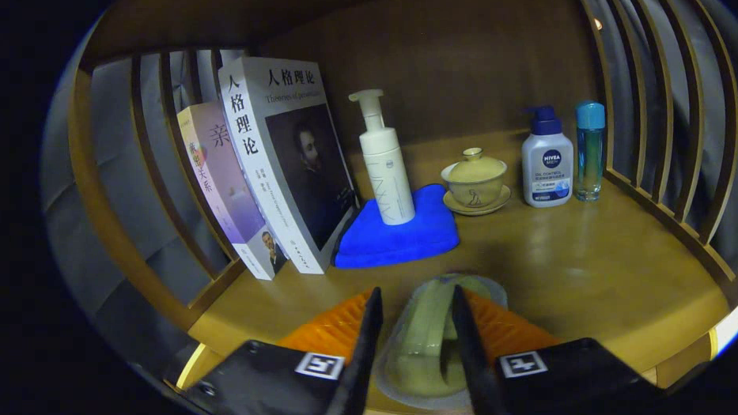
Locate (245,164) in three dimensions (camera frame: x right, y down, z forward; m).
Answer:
(-0.122, -0.045, 0.229)

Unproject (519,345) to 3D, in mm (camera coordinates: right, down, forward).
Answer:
(51, 61, 71)

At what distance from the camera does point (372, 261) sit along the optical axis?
0.267 metres

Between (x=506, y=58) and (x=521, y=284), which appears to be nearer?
(x=521, y=284)

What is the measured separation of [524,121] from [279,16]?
1.306ft

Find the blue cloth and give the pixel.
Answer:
(399, 233)

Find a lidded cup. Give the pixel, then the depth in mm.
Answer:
(474, 180), 267 mm

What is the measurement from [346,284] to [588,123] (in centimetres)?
33.1

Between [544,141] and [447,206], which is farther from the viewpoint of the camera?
[447,206]

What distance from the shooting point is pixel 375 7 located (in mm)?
268

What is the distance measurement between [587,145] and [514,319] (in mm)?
260

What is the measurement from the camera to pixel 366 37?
0.977ft

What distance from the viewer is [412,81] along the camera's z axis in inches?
12.42

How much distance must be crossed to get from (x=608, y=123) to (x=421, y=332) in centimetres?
38.2

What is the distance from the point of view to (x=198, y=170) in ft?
0.745

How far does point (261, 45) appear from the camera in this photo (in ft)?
1.107

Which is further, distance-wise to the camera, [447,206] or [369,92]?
[447,206]

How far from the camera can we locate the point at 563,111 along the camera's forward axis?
0.870ft

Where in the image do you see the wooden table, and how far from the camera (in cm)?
(588, 265), 16.2 cm

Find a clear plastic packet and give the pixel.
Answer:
[426, 345]

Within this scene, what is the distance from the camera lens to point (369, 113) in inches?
10.53
